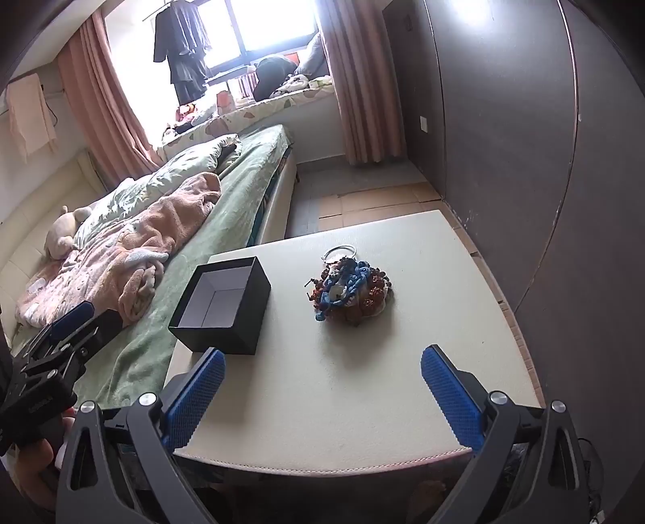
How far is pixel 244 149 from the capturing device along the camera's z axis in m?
1.105

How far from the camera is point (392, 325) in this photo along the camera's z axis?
27.0 centimetres

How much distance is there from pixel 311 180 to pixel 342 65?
2.821 feet

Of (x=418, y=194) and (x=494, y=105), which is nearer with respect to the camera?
(x=494, y=105)

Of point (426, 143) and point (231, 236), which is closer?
point (231, 236)

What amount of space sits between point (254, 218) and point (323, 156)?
1.231 m

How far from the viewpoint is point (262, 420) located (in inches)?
8.72

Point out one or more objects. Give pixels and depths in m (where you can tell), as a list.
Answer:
- pale tabletop [363, 403]: 0.216 m
- silver ring [341, 253]

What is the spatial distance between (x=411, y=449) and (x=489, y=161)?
0.876 meters

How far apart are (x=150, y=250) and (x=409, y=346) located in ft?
1.801

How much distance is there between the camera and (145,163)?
1504 millimetres

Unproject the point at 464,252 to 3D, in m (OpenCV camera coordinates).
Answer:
(0.203, -0.035, 0.312)

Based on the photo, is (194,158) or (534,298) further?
(194,158)

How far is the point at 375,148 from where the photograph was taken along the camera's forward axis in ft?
4.948

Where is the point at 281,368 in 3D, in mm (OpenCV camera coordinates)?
(-46, 104, 264)

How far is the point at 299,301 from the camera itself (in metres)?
0.329

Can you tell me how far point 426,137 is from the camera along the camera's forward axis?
3.770ft

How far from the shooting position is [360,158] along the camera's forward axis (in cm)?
156.9
